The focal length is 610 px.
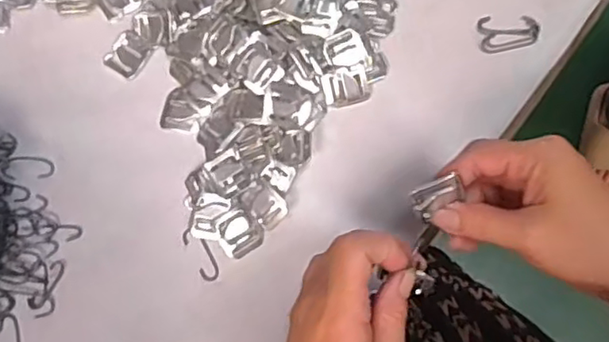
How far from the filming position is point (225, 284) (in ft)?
1.491

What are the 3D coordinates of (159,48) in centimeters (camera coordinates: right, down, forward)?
(-11.5, -9.8, 49.3)

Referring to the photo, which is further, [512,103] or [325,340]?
[512,103]

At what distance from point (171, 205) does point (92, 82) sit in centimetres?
12.3

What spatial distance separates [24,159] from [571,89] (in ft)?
3.594

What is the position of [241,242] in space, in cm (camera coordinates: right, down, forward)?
(-4.7, 5.3, 45.9)

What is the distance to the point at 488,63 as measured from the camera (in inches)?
18.99

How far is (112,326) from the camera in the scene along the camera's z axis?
17.75 inches

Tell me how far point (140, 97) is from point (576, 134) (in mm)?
1042

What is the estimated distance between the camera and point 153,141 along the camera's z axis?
18.88 inches

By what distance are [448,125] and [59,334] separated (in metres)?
0.328

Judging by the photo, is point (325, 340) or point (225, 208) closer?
point (325, 340)

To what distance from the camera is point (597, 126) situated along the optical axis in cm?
126.0

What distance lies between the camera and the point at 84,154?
48.2 centimetres

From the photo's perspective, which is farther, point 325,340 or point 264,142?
point 264,142

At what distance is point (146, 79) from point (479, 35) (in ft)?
0.883

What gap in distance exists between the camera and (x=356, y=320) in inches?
12.12

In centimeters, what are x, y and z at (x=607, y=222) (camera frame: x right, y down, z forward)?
(15.0, 2.6, 30.0)

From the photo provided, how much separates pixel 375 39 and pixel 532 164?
21.0 centimetres

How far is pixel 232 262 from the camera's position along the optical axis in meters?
0.457

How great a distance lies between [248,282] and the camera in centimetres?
45.6
